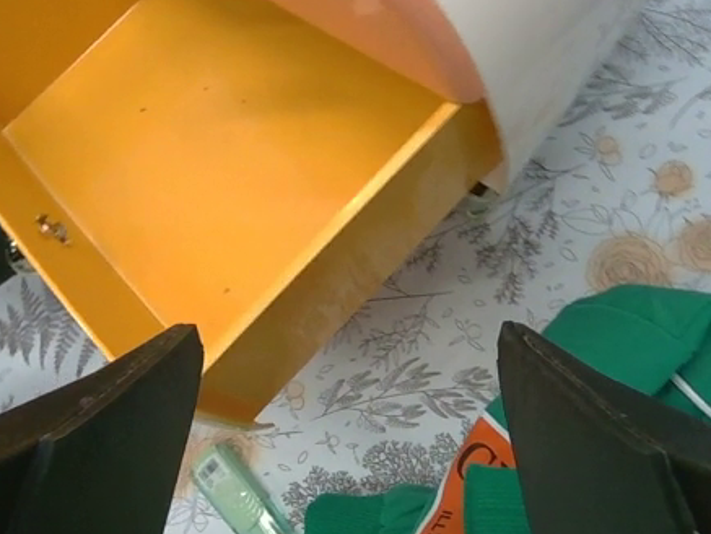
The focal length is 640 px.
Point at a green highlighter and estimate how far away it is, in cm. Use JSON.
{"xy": [231, 489], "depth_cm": 34.5}
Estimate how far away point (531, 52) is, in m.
0.192
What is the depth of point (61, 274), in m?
0.243
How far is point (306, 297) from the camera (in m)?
0.204
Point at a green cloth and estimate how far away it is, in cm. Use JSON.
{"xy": [658, 339], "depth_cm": 25.0}
